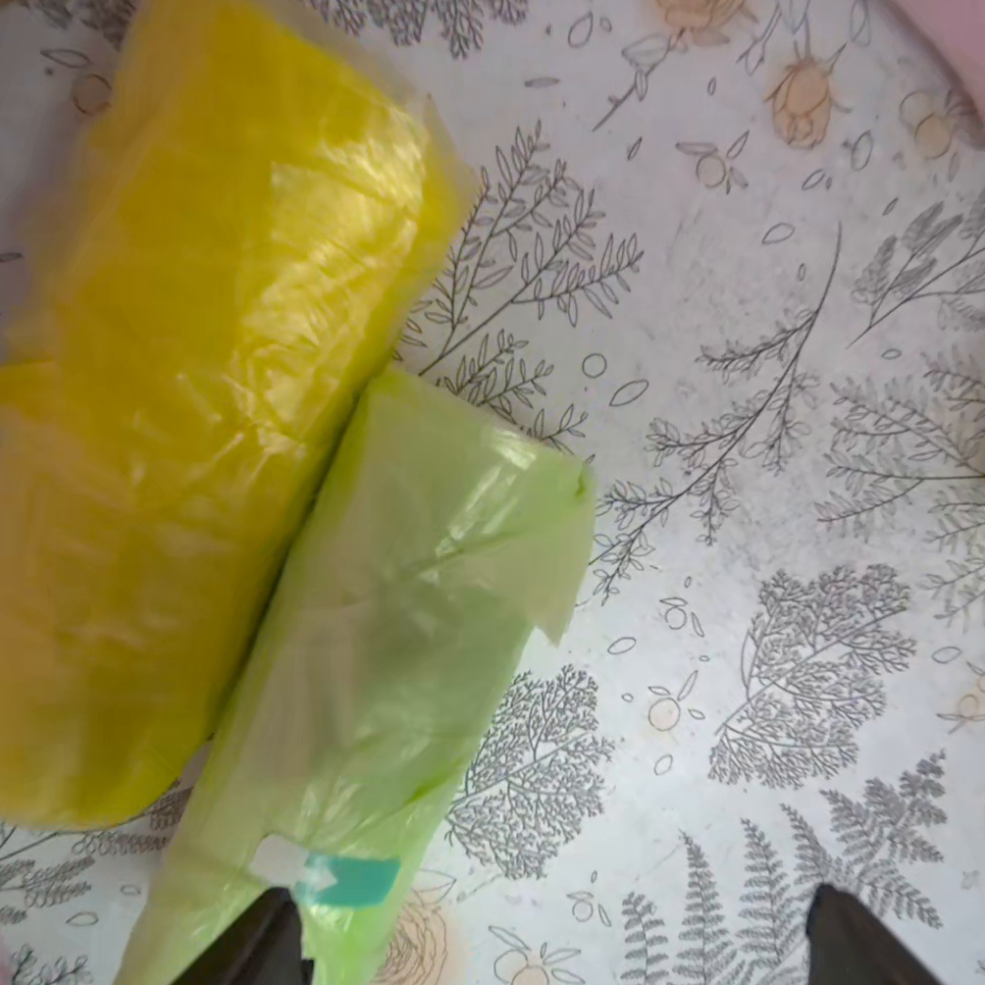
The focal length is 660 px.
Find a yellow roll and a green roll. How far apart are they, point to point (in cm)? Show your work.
Yellow roll: pixel (199, 420), depth ≈ 11.7 cm
Green roll: pixel (401, 645), depth ≈ 12.7 cm
Gap in the image plane ≈ 5.1 cm
Depth gap = 12.7 - 11.7 = 1.0 cm
Distance = √(gap in the image plane² + depth gap²) = √(5.1² + 1.0²) = 5.2 cm
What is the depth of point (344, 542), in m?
0.129
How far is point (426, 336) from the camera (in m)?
0.160
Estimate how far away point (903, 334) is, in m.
0.178
